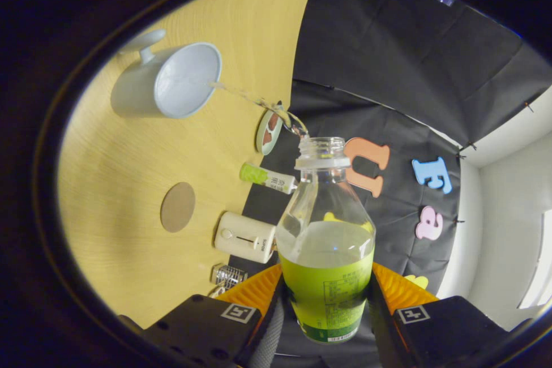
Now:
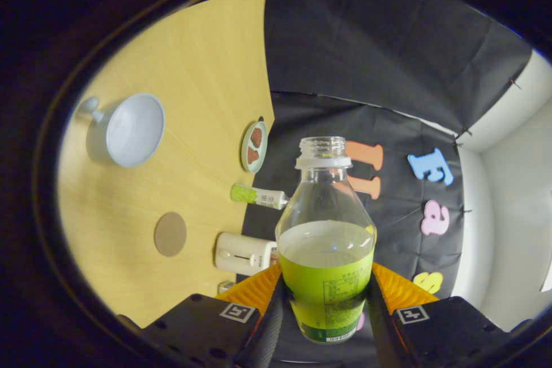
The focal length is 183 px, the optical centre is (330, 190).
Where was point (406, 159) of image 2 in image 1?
[410, 163]
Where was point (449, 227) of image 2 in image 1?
[441, 234]
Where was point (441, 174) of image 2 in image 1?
[441, 183]
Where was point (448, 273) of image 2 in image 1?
[434, 278]
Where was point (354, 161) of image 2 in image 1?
[360, 159]
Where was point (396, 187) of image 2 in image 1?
[396, 188]
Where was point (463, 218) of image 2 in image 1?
[455, 227]
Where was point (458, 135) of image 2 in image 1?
[463, 148]
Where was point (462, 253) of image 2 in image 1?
[450, 261]
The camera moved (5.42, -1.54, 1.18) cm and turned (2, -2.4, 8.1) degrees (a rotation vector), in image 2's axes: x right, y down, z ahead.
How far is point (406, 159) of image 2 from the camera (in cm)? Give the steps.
Same point in image 1: (410, 163)
Lens distortion: too large to triangulate
Depth ≈ 103.3 cm
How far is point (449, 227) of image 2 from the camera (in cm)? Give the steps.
Same point in image 1: (441, 234)
Lens distortion: too large to triangulate
Depth ≈ 100.0 cm
